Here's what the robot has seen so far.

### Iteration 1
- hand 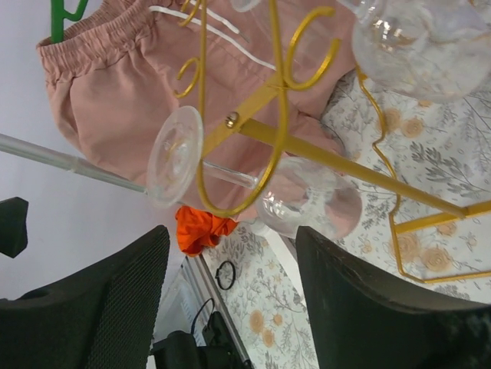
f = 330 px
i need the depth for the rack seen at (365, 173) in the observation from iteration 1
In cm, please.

24.5 centimetres.

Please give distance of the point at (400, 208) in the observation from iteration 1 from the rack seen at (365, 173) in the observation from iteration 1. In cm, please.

22.9 centimetres.


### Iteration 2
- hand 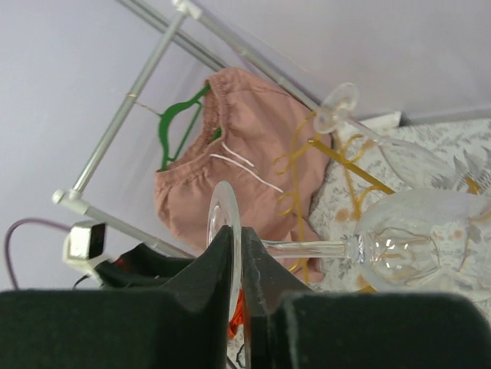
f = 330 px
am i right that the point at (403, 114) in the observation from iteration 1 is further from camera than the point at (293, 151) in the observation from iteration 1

Yes.

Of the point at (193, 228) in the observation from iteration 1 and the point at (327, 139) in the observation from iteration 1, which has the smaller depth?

The point at (327, 139) in the observation from iteration 1.


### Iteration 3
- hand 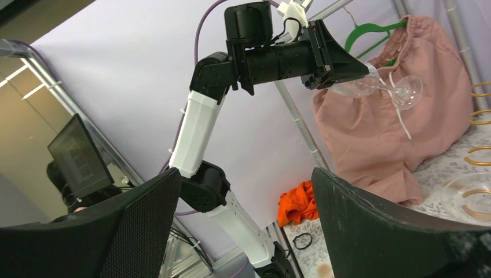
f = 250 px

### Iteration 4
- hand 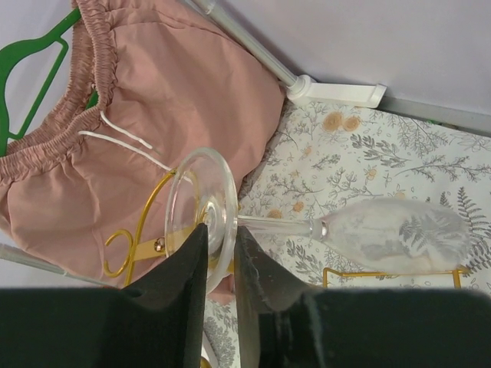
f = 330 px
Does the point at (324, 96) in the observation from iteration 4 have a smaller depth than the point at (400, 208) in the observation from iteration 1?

No.

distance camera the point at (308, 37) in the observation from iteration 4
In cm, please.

50.3 centimetres.

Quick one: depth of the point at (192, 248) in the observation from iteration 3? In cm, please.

93.2 centimetres.

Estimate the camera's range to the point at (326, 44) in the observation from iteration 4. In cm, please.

49.2 centimetres.

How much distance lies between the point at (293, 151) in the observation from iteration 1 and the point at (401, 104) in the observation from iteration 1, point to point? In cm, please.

34.1 centimetres.

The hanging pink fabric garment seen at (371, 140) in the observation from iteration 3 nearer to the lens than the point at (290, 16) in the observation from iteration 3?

No.

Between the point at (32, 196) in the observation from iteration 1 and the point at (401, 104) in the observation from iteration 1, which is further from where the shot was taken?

The point at (32, 196) in the observation from iteration 1.

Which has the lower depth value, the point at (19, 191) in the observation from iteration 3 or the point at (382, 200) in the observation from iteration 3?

The point at (382, 200) in the observation from iteration 3.

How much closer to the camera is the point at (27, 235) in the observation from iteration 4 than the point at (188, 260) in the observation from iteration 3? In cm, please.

59.2 centimetres.

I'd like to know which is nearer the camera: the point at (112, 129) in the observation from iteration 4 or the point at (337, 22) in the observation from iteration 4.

The point at (337, 22) in the observation from iteration 4.

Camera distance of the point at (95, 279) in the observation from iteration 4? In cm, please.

51.1 centimetres.

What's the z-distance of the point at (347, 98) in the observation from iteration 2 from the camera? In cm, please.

40.0 centimetres.

